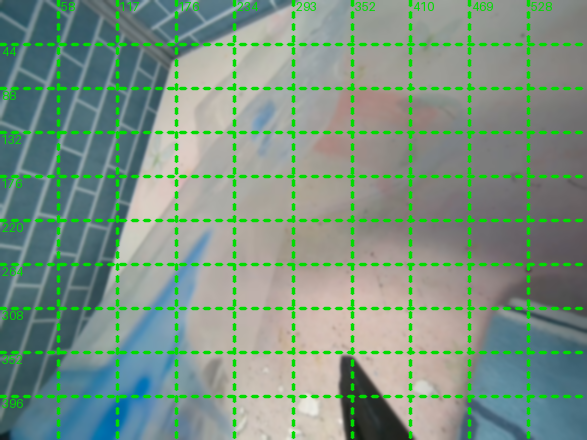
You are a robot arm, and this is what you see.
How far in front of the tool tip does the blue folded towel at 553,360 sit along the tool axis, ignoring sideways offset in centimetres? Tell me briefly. I'd say 3cm.
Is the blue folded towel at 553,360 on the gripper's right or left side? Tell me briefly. Pretty sure it's right.
